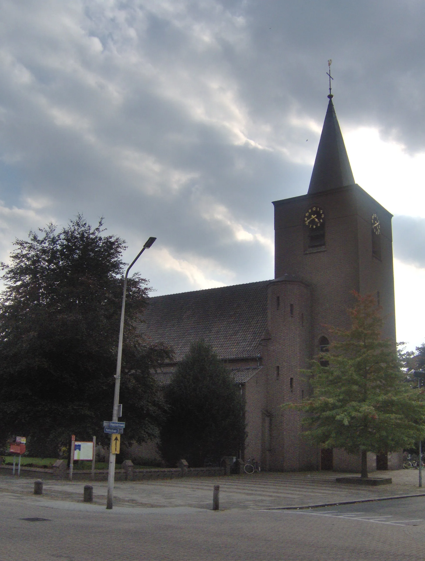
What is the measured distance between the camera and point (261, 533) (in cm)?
1196

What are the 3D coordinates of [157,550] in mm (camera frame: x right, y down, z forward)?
(-955, 4663, 9656)

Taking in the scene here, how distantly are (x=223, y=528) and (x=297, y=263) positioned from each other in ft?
96.4

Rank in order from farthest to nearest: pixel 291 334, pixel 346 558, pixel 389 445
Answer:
pixel 291 334, pixel 389 445, pixel 346 558

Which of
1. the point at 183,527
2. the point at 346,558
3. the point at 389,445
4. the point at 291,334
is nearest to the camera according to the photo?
the point at 346,558

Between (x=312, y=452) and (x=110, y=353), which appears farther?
(x=312, y=452)

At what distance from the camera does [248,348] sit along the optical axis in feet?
126

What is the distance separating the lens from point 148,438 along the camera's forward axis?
1220 inches

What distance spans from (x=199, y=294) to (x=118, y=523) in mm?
34936

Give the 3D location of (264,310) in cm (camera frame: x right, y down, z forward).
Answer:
(383, 217, 4103)

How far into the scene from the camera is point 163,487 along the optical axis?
23.8 m

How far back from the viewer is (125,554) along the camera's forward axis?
29.9 feet

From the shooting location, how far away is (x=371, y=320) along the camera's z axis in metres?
29.3

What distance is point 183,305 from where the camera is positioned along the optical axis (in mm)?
47688

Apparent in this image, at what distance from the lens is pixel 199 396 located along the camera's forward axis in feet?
105

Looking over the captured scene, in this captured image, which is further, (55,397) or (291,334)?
(291,334)

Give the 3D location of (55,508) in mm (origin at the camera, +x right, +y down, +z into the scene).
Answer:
(-4433, 6460, 15789)

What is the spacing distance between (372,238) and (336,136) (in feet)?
26.8

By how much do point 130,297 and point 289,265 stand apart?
14623 millimetres

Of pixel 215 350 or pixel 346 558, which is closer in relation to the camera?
pixel 346 558

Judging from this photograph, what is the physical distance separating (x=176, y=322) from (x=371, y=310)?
20.5 m

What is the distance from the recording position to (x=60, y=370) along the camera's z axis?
28516mm

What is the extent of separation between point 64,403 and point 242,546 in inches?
778
